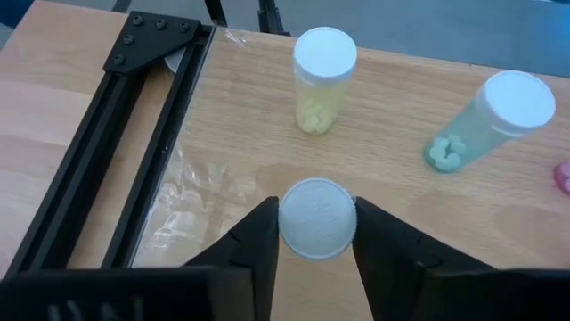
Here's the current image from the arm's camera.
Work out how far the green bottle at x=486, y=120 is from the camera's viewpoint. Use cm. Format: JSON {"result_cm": 11.7}
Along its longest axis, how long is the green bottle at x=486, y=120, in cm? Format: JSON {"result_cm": 6.4}
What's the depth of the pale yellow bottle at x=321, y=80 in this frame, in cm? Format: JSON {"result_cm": 12.2}
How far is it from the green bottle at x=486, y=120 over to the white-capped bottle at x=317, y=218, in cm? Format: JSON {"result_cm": 8.4}
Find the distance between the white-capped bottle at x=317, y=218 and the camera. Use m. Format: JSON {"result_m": 0.094}
